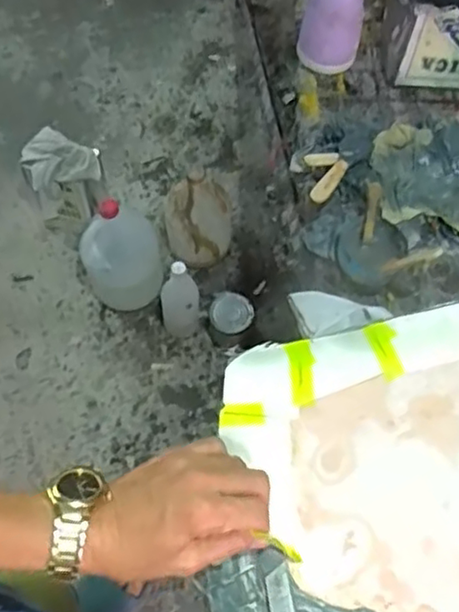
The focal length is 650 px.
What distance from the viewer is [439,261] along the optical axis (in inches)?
31.33

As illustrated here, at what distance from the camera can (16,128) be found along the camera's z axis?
181.0 centimetres

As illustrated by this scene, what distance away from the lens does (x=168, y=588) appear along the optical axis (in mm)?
1264

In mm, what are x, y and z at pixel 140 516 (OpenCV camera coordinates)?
(-54, 128, 407)

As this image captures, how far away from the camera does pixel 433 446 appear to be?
1.635ft

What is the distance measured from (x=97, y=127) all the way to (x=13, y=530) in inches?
62.51

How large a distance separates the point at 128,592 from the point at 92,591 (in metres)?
0.07

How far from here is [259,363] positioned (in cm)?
53.7

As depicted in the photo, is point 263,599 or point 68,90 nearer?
point 263,599

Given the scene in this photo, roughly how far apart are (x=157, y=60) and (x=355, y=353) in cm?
163.6

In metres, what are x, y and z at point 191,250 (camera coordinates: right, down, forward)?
(-0.089, -0.129, 1.512)

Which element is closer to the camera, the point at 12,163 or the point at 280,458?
the point at 280,458

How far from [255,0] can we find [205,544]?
78.07 inches

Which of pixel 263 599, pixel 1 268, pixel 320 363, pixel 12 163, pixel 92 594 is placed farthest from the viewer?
pixel 12 163

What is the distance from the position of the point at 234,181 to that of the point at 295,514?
135.9 centimetres

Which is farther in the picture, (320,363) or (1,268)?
(1,268)

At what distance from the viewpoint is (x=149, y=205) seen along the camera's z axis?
5.680ft

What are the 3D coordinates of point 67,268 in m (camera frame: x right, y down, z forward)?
(-0.392, -0.091, 1.595)

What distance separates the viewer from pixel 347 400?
51.6 centimetres

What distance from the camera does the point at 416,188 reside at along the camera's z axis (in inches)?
31.48

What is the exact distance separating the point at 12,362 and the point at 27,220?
0.43m

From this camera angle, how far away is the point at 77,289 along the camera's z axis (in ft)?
5.14

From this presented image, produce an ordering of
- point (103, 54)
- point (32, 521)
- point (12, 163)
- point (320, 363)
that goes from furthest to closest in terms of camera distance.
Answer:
point (103, 54) > point (12, 163) > point (320, 363) > point (32, 521)
